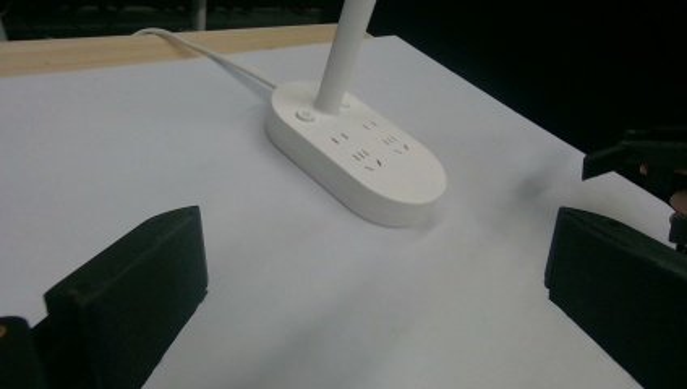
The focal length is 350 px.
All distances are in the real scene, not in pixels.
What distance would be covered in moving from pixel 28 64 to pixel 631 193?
69.9cm

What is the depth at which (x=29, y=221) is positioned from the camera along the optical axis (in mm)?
200

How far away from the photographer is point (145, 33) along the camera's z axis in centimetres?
42.7

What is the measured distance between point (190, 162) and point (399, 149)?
0.567 ft

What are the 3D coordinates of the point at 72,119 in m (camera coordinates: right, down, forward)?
(-0.205, -0.057, 0.264)

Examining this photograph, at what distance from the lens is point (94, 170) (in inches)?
9.33

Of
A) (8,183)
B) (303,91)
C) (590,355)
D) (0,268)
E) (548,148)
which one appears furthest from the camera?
(548,148)

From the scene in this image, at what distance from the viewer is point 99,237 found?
206mm

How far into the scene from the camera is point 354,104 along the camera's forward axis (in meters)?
0.345

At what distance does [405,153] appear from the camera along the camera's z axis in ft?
1.020

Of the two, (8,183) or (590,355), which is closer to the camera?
(8,183)

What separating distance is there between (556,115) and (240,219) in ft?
2.358

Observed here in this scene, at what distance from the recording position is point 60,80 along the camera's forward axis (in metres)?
0.289

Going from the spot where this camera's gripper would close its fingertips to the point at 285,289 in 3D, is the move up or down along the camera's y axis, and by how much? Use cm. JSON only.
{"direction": "down", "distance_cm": 5.1}

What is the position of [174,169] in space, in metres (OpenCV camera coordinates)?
(-0.125, -0.019, 0.259)

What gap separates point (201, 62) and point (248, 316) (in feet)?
0.957

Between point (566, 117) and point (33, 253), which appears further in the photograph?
point (566, 117)

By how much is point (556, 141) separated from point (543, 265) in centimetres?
27.8

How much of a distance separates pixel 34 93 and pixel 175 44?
0.619 feet

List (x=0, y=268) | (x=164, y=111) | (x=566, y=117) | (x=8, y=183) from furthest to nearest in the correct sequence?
1. (x=566, y=117)
2. (x=164, y=111)
3. (x=8, y=183)
4. (x=0, y=268)

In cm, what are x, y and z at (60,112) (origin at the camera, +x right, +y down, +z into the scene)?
(-21.5, -6.2, 26.5)

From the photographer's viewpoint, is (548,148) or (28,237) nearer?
(28,237)

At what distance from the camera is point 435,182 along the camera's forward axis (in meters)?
0.294

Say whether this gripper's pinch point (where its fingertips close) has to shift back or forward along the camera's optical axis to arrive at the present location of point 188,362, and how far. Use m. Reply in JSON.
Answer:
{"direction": "forward", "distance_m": 0.062}

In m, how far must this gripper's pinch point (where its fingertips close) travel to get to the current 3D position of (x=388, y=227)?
0.173

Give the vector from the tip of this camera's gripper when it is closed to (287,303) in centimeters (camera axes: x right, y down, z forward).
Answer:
(-4.4, 5.9, 9.9)

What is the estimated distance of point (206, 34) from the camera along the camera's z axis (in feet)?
1.541
